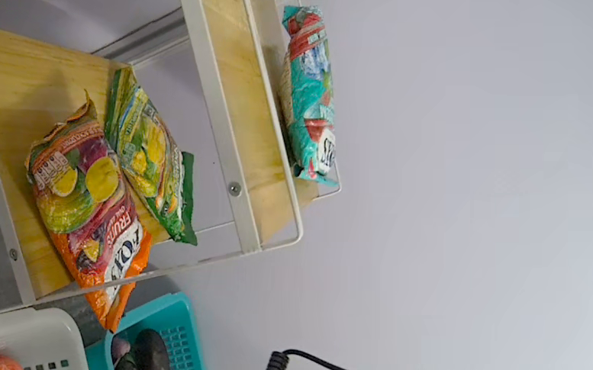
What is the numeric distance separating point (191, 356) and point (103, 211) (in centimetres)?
41.3

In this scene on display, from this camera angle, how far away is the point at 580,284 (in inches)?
27.66

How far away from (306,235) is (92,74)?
36.6 cm

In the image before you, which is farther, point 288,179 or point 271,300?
point 271,300

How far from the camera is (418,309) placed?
72.9cm

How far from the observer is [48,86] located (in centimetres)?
42.5

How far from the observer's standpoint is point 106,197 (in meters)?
0.404

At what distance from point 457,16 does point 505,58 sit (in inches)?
2.75

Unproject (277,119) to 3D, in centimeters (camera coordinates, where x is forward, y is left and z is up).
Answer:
(41.8, 1.8, 4.5)

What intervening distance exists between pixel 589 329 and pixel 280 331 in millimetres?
350

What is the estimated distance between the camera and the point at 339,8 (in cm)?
73.7

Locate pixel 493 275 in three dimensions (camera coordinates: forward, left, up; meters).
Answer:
(0.716, -0.224, -0.109)

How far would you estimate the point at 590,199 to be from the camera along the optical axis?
701 millimetres

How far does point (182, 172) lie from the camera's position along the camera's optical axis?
0.627 m

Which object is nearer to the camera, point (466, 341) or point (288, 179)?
point (288, 179)

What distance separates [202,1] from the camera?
0.308 meters

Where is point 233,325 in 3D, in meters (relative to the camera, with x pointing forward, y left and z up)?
(0.771, 0.093, -0.197)

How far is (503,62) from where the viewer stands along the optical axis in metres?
0.711

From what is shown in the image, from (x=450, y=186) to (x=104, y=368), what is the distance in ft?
1.531

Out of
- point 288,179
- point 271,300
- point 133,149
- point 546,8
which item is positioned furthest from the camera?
point 271,300

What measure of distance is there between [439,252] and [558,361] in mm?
175

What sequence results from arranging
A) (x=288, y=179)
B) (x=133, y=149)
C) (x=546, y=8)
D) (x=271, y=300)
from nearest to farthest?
1. (x=288, y=179)
2. (x=133, y=149)
3. (x=546, y=8)
4. (x=271, y=300)

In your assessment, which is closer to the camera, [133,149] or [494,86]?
[133,149]
